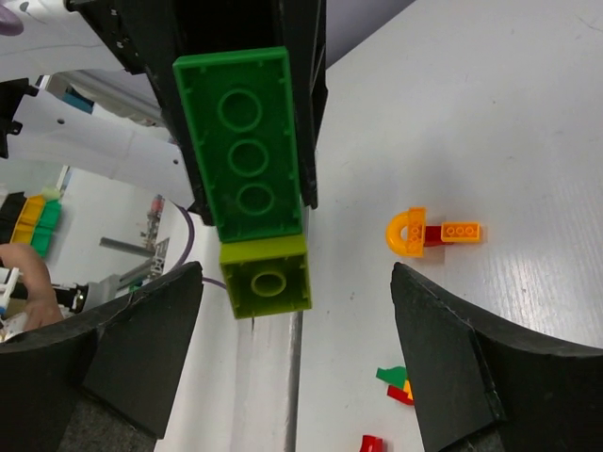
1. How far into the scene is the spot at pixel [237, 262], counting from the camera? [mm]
Its depth is about 132 mm.
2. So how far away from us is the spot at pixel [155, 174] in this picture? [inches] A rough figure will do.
The camera is 17 in from the spot at pixel [155, 174].
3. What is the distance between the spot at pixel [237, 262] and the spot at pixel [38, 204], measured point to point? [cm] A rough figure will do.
Looks like 235 cm.
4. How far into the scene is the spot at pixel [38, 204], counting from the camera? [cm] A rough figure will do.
198 cm, roughly.
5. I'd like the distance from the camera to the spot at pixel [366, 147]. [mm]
484 mm from the camera.
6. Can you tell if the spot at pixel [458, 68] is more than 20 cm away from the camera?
Yes
